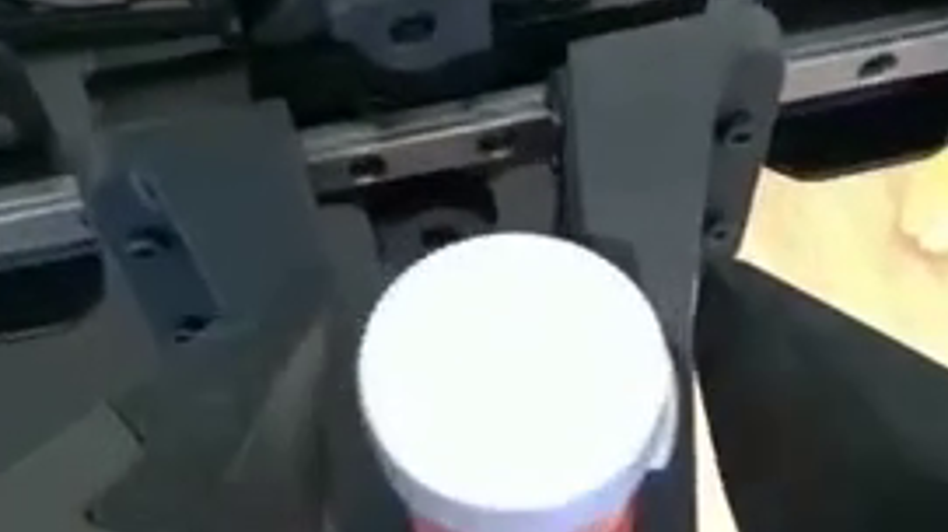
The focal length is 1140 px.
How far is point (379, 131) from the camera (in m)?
0.172
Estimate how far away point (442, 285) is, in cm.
10.3
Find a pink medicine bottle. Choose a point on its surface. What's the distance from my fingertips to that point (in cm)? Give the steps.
Where the fingertips would meet: pixel (513, 305), depth ≈ 10.9 cm
Pink medicine bottle: pixel (519, 386), depth ≈ 9.7 cm
Ahead = object depth - fingertip depth = 9.7 - 10.9 = -1.2 cm
Right of the fingertips ≈ -0.1 cm
Down from the fingertips ≈ 0.5 cm
Distance = sqrt(ahead^2 + right^2 + down^2) = sqrt((-1.2)^2 + (-0.1)^2 + 0.5^2) = 1.3 cm
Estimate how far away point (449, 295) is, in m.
0.102
